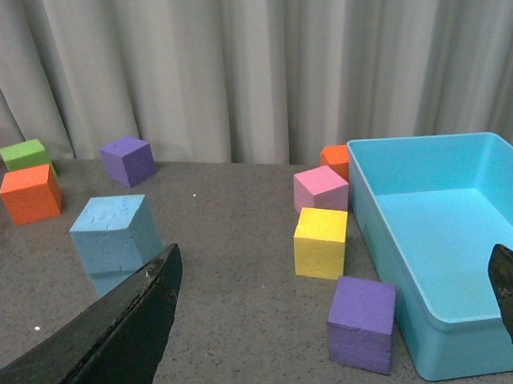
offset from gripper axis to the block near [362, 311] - 52 millimeters to the right; 215 millimeters down
